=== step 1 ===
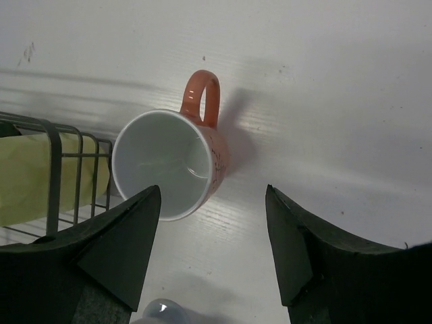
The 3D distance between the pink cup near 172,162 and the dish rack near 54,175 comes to 9.6 cm.
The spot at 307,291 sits 7.6 cm from the camera.
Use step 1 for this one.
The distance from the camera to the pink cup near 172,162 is 25.1 cm.
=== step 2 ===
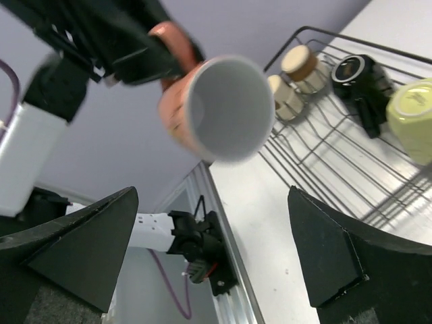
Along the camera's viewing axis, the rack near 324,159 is 52.9 cm out.
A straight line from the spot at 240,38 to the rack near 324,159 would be 34.9 cm long.
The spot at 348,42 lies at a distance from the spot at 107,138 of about 64.2 cm.
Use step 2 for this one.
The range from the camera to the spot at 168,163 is 80.8 cm.
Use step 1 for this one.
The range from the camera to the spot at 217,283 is 29.8 cm.
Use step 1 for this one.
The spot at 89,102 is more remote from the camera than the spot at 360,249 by 26.0 cm.
